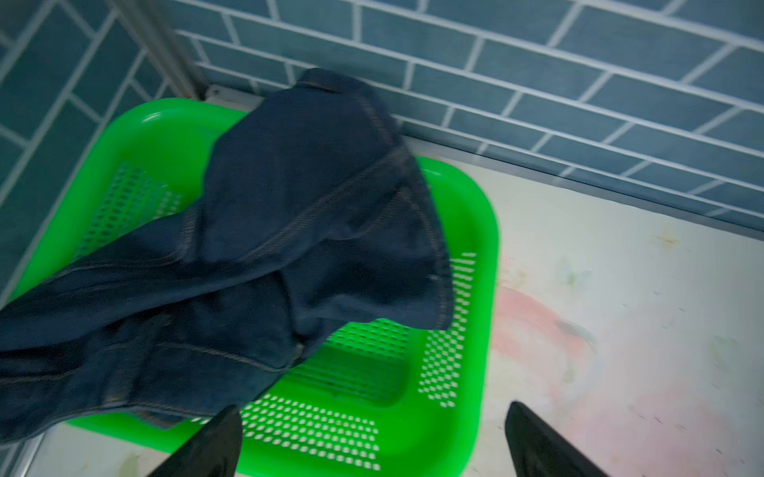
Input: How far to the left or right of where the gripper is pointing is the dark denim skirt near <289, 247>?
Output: 2.9 inches left
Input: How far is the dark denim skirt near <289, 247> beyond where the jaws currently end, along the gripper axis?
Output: around 6.3 inches
